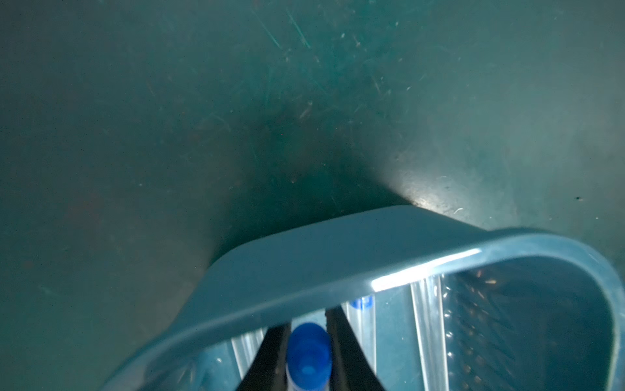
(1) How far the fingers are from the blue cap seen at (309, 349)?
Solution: I'd put it at 2.2 cm.
